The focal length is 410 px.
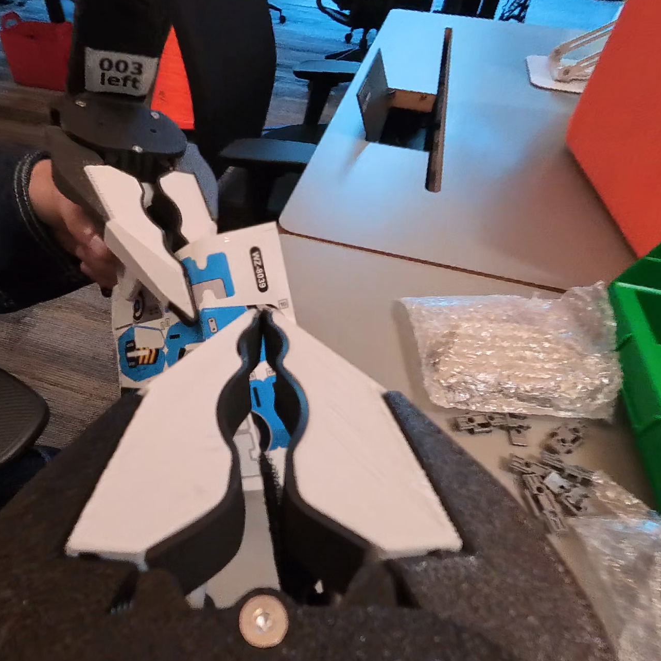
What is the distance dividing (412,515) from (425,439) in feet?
0.062

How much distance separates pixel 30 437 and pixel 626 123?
70.3cm

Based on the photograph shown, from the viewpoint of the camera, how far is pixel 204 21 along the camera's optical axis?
757mm

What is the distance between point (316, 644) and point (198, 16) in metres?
0.938

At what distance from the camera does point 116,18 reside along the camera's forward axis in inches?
7.98

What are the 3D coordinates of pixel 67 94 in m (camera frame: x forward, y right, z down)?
(0.241, -0.163, -0.143)

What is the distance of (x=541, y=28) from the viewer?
50.68 inches

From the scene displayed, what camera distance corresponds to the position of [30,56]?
223.4 cm

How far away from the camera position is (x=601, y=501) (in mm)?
301

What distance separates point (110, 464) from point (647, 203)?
0.590 m

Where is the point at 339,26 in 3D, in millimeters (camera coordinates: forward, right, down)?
(3923, 17, -2665)

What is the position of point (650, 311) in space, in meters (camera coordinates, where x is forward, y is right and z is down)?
(0.405, 0.266, -0.012)

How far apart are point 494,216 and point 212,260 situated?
0.447 meters

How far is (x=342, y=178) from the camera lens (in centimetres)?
57.0

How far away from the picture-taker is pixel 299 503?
0.069 m

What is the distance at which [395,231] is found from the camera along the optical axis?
499 millimetres

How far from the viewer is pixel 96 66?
0.222 m
